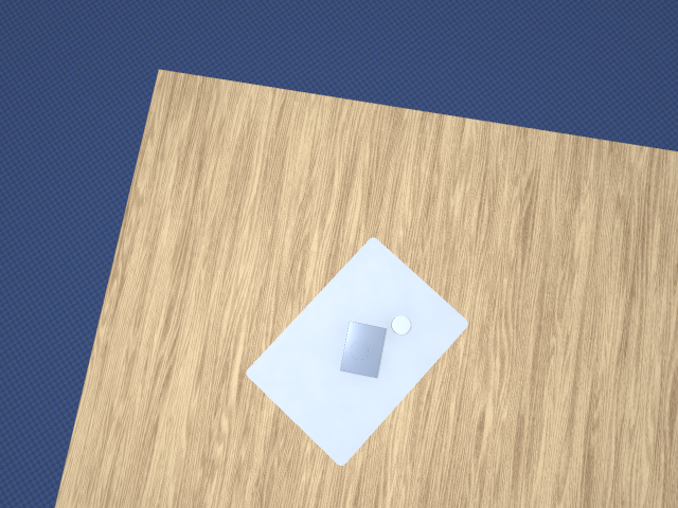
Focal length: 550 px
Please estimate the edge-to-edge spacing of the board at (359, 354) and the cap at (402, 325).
around 1.2 centimetres

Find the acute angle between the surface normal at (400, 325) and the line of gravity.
around 0 degrees

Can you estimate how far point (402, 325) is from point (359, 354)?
around 9.3 centimetres

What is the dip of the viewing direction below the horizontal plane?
around 81 degrees

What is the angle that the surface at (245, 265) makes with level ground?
around 0 degrees

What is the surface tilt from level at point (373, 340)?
around 0 degrees

